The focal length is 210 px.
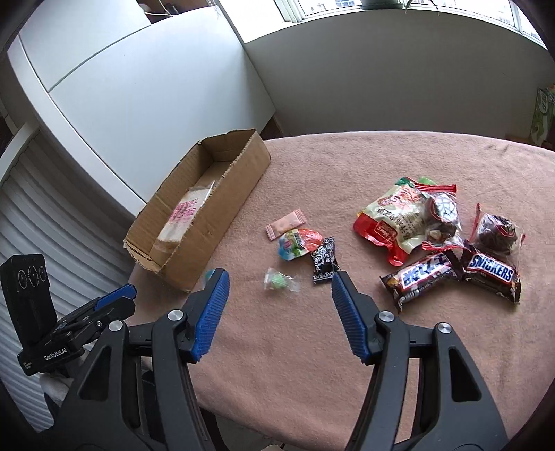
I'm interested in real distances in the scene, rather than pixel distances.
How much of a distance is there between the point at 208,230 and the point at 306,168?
0.546ft

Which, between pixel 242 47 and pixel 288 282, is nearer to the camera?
pixel 288 282

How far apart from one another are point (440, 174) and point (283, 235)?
0.708ft

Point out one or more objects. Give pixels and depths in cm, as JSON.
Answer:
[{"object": "box", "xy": [222, 212], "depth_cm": 28.3}, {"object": "small green candy", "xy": [279, 281], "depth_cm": 21.1}, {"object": "bread", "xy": [180, 222], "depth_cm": 28.7}, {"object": "pink sachet", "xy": [286, 224], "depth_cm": 26.2}, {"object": "red nut bag", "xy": [392, 220], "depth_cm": 19.3}]

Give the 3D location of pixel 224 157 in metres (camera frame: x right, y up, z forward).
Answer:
(-0.110, 0.125, 0.417)

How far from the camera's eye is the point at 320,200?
26.8 centimetres

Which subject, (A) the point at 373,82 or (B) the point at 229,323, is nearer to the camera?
(B) the point at 229,323

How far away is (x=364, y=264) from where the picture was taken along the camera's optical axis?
0.645 feet

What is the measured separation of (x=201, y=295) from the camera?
3.49 inches

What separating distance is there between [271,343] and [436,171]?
28.1 cm

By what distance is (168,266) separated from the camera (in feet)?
0.725

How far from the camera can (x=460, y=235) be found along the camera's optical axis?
14.7 cm

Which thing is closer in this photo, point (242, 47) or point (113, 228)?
point (113, 228)

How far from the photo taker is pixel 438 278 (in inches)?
5.51

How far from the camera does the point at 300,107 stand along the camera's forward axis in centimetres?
75.7

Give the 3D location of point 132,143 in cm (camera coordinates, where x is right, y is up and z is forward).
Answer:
(-30.6, 15.9, 35.2)

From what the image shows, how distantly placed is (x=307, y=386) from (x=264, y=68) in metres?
0.877

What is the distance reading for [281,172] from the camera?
32.8cm
